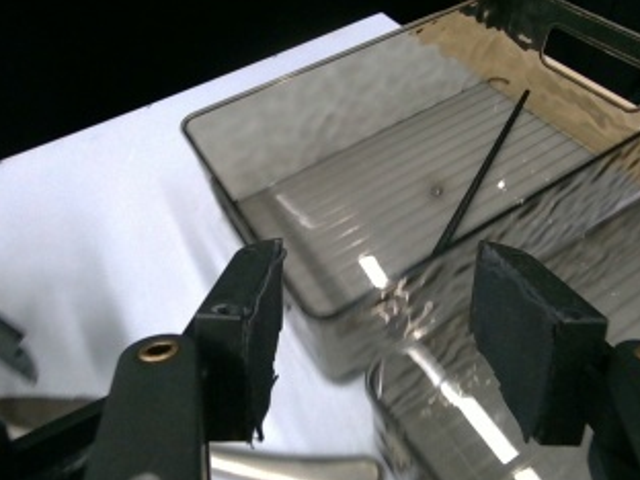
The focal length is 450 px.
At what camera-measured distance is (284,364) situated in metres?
0.239

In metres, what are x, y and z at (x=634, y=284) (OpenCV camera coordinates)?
(0.175, 0.025, 0.241)

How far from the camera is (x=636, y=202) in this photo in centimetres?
18.6

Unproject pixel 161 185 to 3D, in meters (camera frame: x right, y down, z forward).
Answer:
(-0.117, -0.040, 0.334)

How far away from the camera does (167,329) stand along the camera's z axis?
26.0 centimetres

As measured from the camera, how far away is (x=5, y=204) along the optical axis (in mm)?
340

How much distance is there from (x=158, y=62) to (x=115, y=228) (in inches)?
10.89

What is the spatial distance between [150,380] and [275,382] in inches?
7.12

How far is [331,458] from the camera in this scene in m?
0.207

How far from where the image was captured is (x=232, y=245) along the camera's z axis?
0.292 meters

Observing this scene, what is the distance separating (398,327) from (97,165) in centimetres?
27.9

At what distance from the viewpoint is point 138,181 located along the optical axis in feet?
1.113

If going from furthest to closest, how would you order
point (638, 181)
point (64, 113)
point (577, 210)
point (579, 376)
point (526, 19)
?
1. point (64, 113)
2. point (526, 19)
3. point (638, 181)
4. point (577, 210)
5. point (579, 376)

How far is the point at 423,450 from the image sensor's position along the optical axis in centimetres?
20.4

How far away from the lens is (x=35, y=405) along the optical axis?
0.784 ft

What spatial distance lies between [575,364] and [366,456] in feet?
0.521

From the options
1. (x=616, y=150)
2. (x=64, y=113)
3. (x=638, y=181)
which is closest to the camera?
(x=616, y=150)

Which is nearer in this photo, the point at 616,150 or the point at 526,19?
the point at 616,150

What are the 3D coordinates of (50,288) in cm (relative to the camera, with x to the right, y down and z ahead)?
(-17.1, 3.1, 28.8)

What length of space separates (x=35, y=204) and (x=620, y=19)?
4.168 ft

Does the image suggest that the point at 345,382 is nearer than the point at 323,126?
Yes

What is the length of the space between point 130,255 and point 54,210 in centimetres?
8.3
